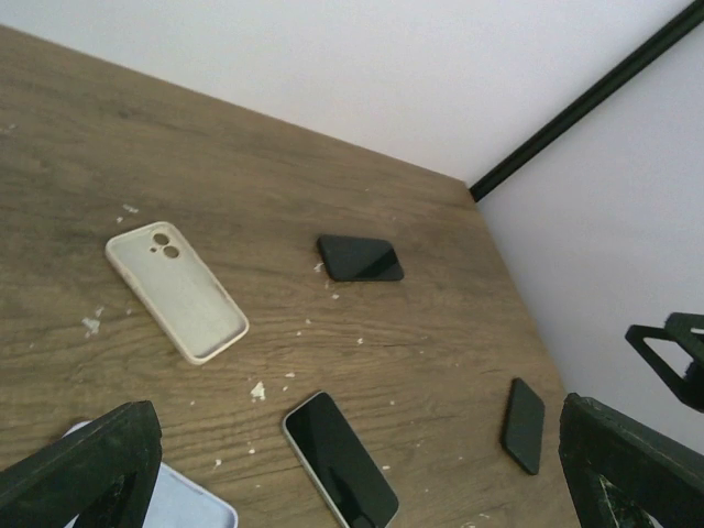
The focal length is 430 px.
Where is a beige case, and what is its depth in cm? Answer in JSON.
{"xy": [189, 303], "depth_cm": 43.6}
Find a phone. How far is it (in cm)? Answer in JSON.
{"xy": [355, 490], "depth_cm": 43.3}
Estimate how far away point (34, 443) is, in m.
0.31
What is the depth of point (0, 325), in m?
0.34
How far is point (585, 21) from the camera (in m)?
0.69
